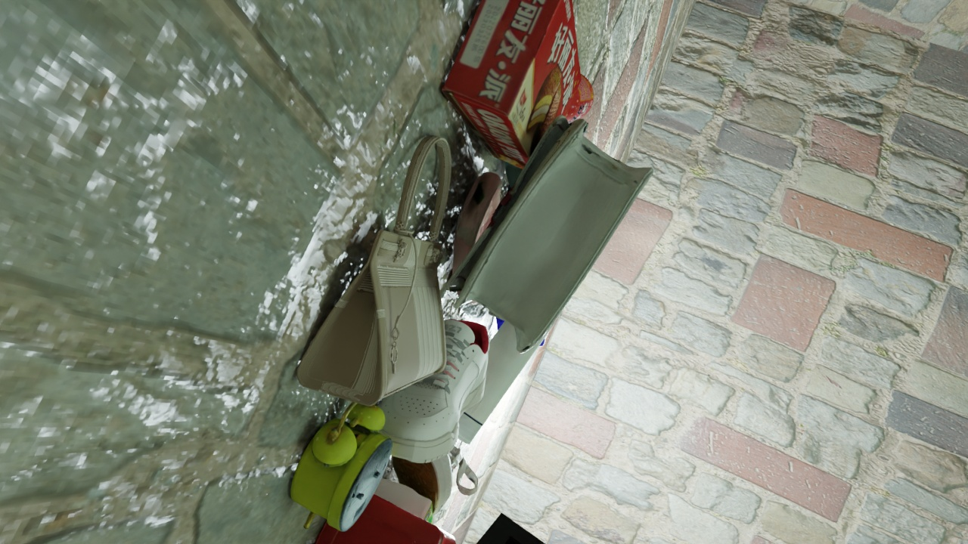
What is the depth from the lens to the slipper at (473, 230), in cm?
76.4
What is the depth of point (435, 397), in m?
0.680
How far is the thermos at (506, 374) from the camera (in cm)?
104.9
